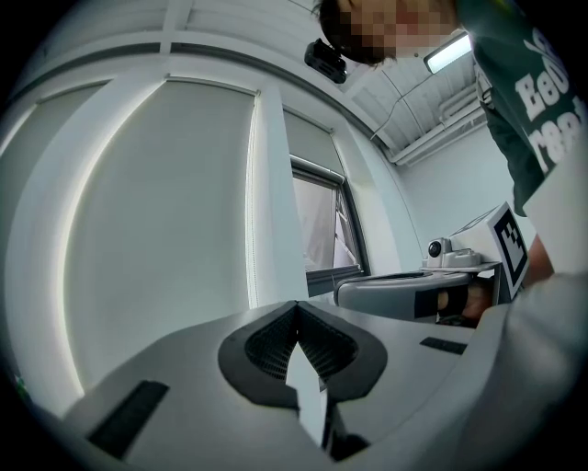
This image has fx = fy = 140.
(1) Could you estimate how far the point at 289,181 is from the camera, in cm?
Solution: 44.7 cm
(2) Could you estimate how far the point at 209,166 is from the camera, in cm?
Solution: 50.5 cm
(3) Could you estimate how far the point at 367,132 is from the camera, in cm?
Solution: 146.9 cm
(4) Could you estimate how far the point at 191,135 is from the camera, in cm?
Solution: 48.7 cm
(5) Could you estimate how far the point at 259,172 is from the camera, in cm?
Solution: 48.2 cm
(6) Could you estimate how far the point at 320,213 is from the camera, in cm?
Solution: 129.0 cm
